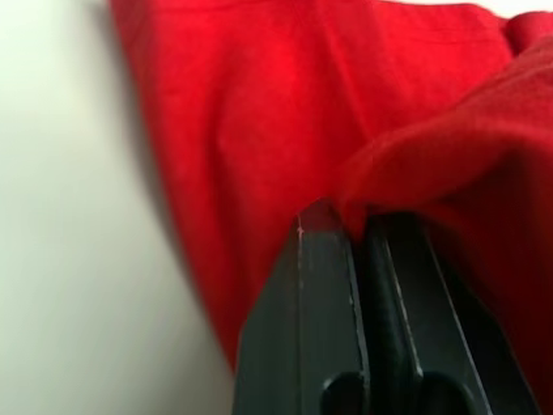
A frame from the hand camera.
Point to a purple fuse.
Not in the image

Is the camera more than 6.1 inches away from the red cloth located at 500,159? Write 1 for yes and 0 for no.
0

